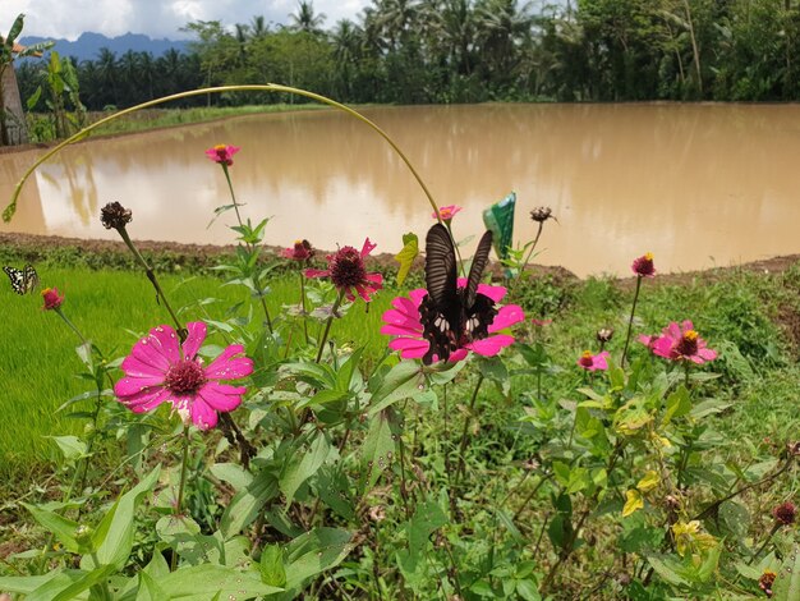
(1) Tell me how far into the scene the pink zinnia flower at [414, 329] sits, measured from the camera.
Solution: 37.7 cm
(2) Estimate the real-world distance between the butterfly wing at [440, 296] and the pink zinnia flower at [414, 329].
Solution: 3.9 cm
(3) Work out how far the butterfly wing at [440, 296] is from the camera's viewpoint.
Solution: 34.4 cm
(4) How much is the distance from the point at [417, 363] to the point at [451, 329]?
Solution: 2.3 cm
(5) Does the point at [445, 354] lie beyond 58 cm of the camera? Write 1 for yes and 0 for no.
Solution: 0
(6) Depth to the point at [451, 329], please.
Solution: 35.3 cm
